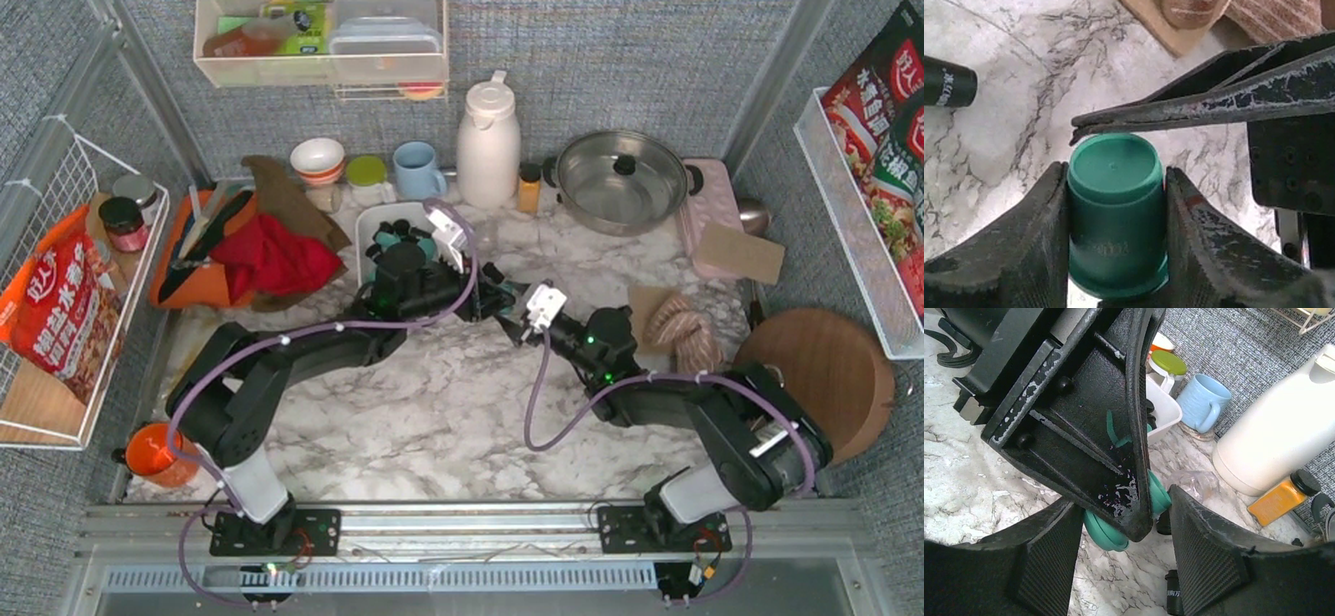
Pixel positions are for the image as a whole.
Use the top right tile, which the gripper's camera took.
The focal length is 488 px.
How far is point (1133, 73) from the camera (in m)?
0.40
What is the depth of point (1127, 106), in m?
0.14
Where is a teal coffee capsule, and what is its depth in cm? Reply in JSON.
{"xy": [1117, 209], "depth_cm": 12.3}
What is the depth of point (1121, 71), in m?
0.39
